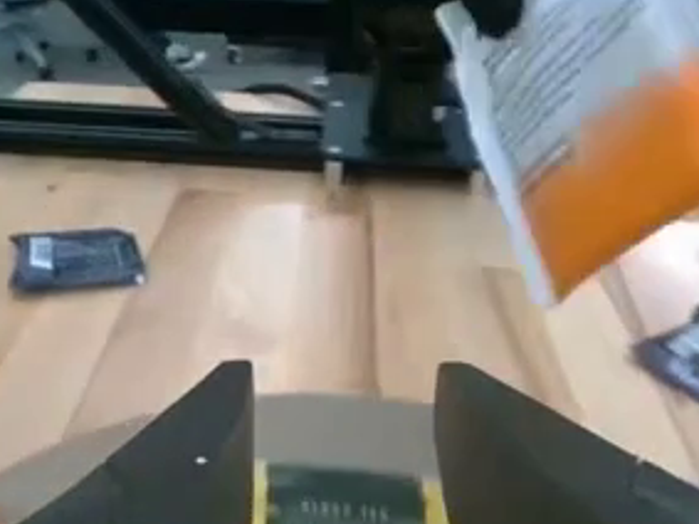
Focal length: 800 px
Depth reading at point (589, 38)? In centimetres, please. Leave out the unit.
16.0
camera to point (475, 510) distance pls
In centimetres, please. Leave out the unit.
9.3
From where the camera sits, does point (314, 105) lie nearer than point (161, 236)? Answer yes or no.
no
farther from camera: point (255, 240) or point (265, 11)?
point (265, 11)
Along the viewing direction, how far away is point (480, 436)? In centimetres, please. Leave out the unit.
9.0
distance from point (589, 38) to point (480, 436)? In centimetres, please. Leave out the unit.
9.9
